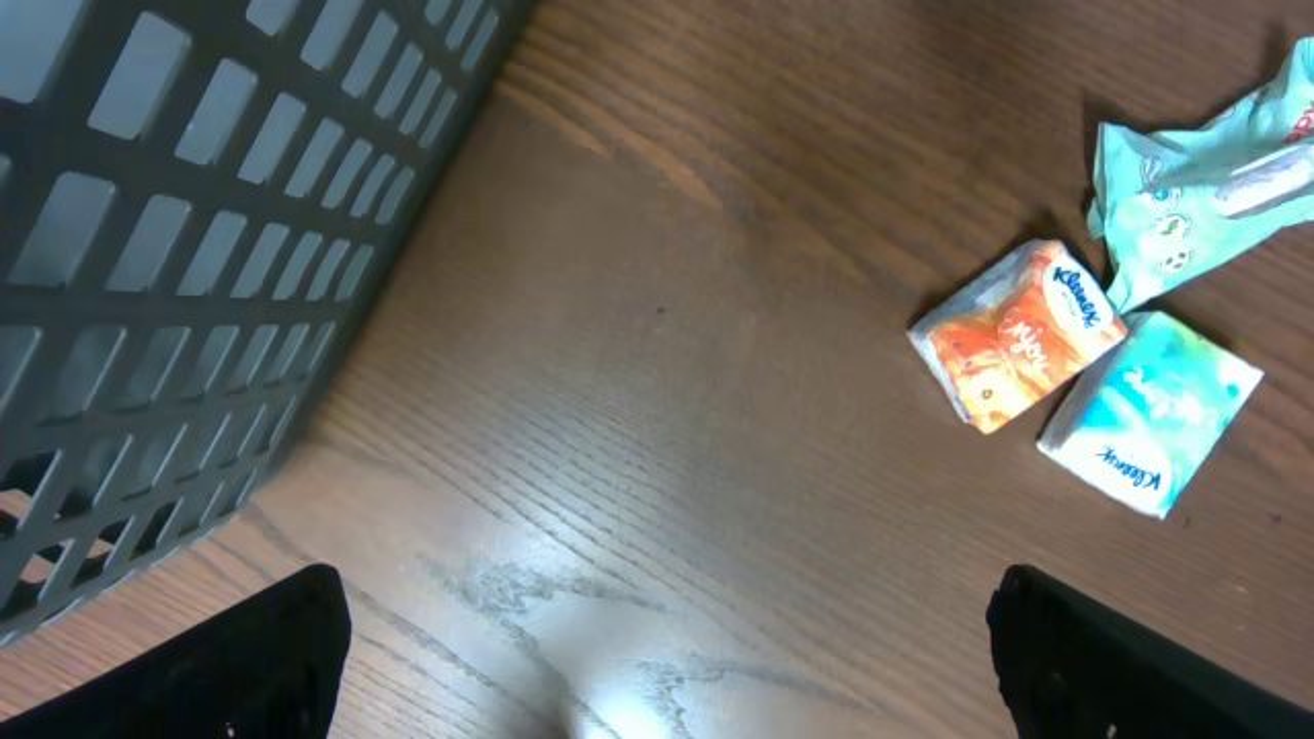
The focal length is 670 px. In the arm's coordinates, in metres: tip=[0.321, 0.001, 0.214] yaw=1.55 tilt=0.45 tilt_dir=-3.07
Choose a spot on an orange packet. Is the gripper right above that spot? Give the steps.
Orange packet: at (1029, 325)
Spot straight below the gripper: (680, 441)
Offset right in the image ≈ 0.143 m
Offset up in the image ≈ 0.053 m
Image right, in the arm's axes = (cos(yaw), sin(yaw)) = (cos(1.55), sin(1.55)) = (0.021, 1.000)
Image up, in the arm's axes = (-sin(yaw), cos(yaw)) = (-1.000, 0.021)
Move = offset right × image right + offset up × image up = 0.143 × (0.021, 1.000) + 0.053 × (-1.000, 0.021) = (-0.050, 0.144) m
Target = tip + move = (0.321, 0.001) + (-0.050, 0.144) = (0.271, 0.145) m
Distance to move = √((-0.050)² + 0.144²) = 0.152 m
Lined up (within 0.02 m)? 0.152 ≥ 0.02, so no
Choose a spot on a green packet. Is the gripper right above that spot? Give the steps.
Green packet: at (1202, 187)
Spot straight below the gripper: (680, 441)
Offset right in the image ≈ 0.206 m
Offset up in the image ≈ 0.108 m
Image right, in the arm's axes = (cos(yaw), sin(yaw)) = (cos(1.55), sin(1.55)) = (0.021, 1.000)
Image up, in the arm's axes = (-sin(yaw), cos(yaw)) = (-1.000, 0.021)
Move = offset right × image right + offset up × image up = 0.206 × (0.021, 1.000) + 0.108 × (-1.000, 0.021) = (-0.104, 0.208) m
Target = tip + move = (0.321, 0.001) + (-0.104, 0.208) = (0.217, 0.209) m
Distance to move = √((-0.104)² + 0.208²) = 0.233 m
Lined up (within 0.02 m)? 0.233 ≥ 0.02, so no
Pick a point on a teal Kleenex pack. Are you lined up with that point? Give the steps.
Teal Kleenex pack: at (1142, 417)
Spot straight below the gripper: (680, 441)
Offset right in the image ≈ 0.191 m
Offset up in the image ≈ 0.016 m
Image right, in the arm's axes = (cos(yaw), sin(yaw)) = (cos(1.55), sin(1.55)) = (0.021, 1.000)
Image up, in the arm's axes = (-sin(yaw), cos(yaw)) = (-1.000, 0.021)
Move = offset right × image right + offset up × image up = 0.191 × (0.021, 1.000) + 0.016 × (-1.000, 0.021) = (-0.012, 0.191) m
Target = tip + move = (0.321, 0.001) + (-0.012, 0.191) = (0.309, 0.192) m
Distance to move = √((-0.012)² + 0.191²) = 0.191 m
Lined up (within 0.02 m)? 0.191 ≥ 0.02, so no
